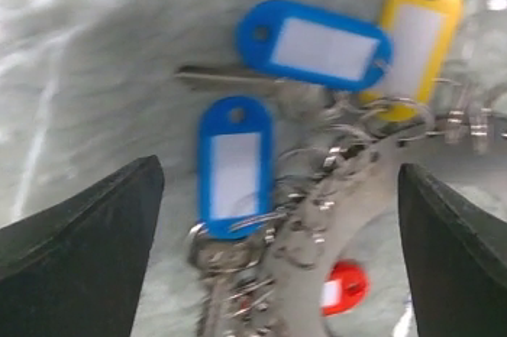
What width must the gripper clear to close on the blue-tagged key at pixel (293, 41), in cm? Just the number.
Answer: 2.2
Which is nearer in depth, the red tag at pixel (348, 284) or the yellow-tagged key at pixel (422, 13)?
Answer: yellow-tagged key
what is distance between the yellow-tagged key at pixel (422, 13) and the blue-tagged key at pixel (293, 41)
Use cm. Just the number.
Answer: 4.2
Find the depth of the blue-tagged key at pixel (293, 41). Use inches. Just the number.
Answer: 6.4
